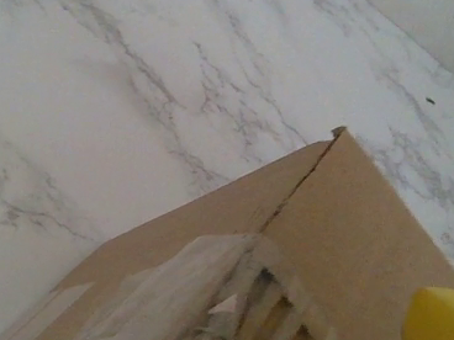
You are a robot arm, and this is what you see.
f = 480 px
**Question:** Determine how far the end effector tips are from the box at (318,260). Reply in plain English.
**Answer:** Distance from the fingertips to the box at (318,260): 1.4 in.

